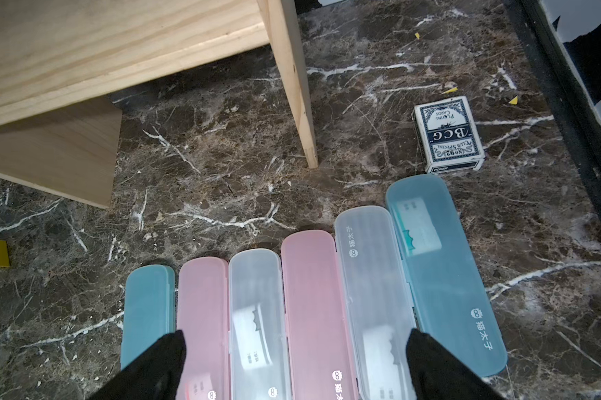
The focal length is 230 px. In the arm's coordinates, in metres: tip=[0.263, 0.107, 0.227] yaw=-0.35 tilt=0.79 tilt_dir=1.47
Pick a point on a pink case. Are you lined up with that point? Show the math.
Pink case: pixel (315, 318)
Spot straight below the gripper: (334, 305)
Gap right in the picture ~ -0.024 m
Gap up in the picture ~ -0.015 m
Picture right, in the arm's axes = (cos(yaw), sin(yaw)) = (cos(-0.35), sin(-0.35)) = (0.939, -0.343)
Picture up, in the arm's axes = (-sin(yaw), cos(yaw)) = (0.343, 0.939)
Move = gap right * picture right + gap up * picture up = -0.024 * (0.939, -0.343) + (-0.015) * (0.343, 0.939) = (-0.028, -0.006) m
Goal = tip + move = (0.263, 0.107) + (-0.028, -0.006) = (0.235, 0.101) m
Length of the move = sqrt((-0.028)**2 + (-0.006)**2) = 0.029 m
Lined up (within 0.02 m)? 0.029 >= 0.02, so no
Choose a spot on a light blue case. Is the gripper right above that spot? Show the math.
Light blue case: pixel (452, 304)
Spot straight below the gripper: (334, 305)
Gap right in the picture ~ 0.133 m
Gap up in the picture ~ 0.004 m
Picture right, in the arm's axes = (cos(yaw), sin(yaw)) = (cos(-0.35), sin(-0.35)) = (0.939, -0.343)
Picture up, in the arm's axes = (-sin(yaw), cos(yaw)) = (0.343, 0.939)
Move = gap right * picture right + gap up * picture up = 0.133 * (0.939, -0.343) + 0.004 * (0.343, 0.939) = (0.126, -0.042) m
Goal = tip + move = (0.263, 0.107) + (0.126, -0.042) = (0.389, 0.065) m
Length of the move = sqrt(0.126**2 + (-0.042)**2) = 0.133 m
Lined up (within 0.02 m)? 0.133 >= 0.02, so no
